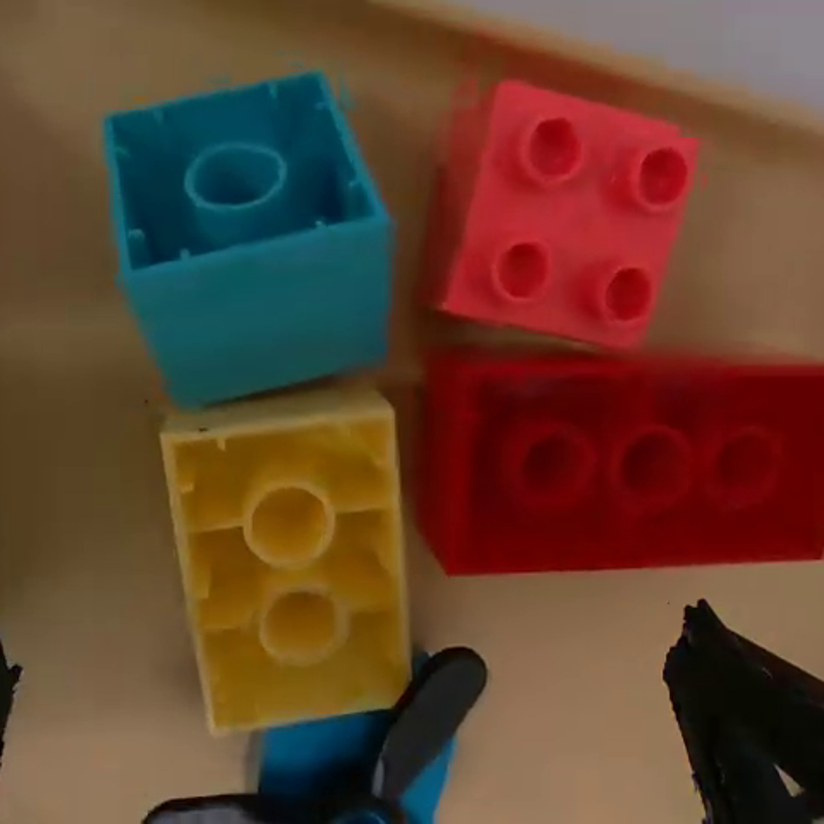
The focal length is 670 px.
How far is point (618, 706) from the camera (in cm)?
14.1
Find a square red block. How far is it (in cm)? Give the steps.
Position in the image: (565, 217)
Edges: (440, 186), (670, 249)
Apparent size = sqrt((670 - 440)^2 + (249 - 186)^2) = 238 px
Real size ≈ 3.6 cm
Distance = focal length * real size / apparent size = 670 * 3.6 / 238 = 10.1 cm
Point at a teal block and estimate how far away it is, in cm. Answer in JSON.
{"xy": [251, 292], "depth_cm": 8.6}
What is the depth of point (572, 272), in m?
0.098
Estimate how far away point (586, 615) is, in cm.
13.5
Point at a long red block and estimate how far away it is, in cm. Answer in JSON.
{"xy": [641, 466], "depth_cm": 10.8}
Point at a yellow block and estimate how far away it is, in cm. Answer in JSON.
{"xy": [287, 557], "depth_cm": 10.1}
